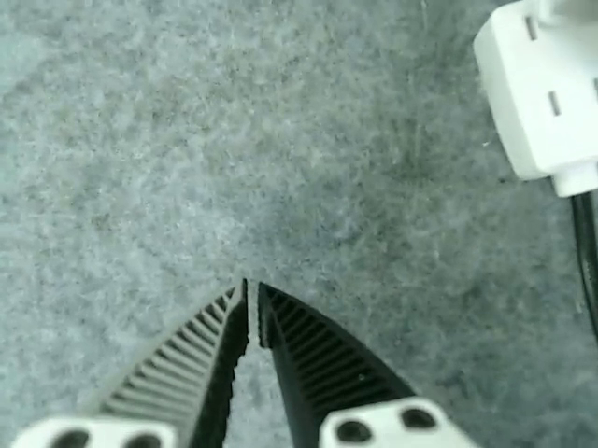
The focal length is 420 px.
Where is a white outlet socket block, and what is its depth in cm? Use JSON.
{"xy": [538, 70], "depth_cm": 10.6}
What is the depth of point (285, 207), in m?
0.12
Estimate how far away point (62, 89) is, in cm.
12.4
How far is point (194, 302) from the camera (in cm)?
12.3
